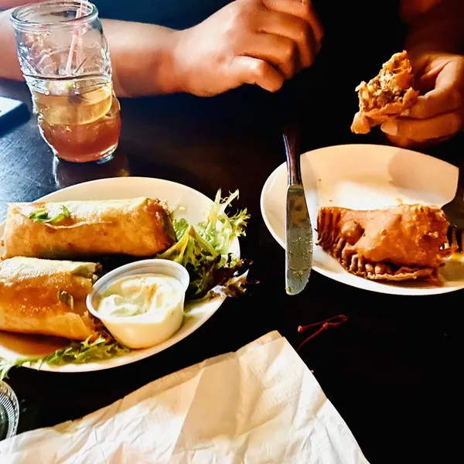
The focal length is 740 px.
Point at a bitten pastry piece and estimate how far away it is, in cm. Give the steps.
Position in the image: (387, 241)
Edges: (319, 235), (452, 249)
Size in pixels = √((452 - 319)² + (249 - 235)²) = 134 px
Real size ≈ 10.7 cm
Depth = focal length · real size / size in pixels = 740 · 10.7 / 134 = 59.1 cm
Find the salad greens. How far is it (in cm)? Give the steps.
Position in the image: (211, 250)
Edges: (206, 295), (219, 190)
Size in pixels = √((219 - 206)² + (295 - 190)²) = 106 px
Real size ≈ 8.6 cm
Depth = focal length · real size / size in pixels = 740 · 8.6 / 106 = 60.0 cm
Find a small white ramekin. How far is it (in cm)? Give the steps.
Position in the image: (141, 322)
Edges: (113, 336), (180, 264)
Size in pixels = √((180 - 113)² + (336 - 264)²) = 98 px
Real size ≈ 7.0 cm
Depth = focal length · real size / size in pixels = 740 · 7.0 / 98 = 52.9 cm
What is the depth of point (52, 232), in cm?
60.8
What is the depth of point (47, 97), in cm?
70.3
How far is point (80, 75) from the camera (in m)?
0.722
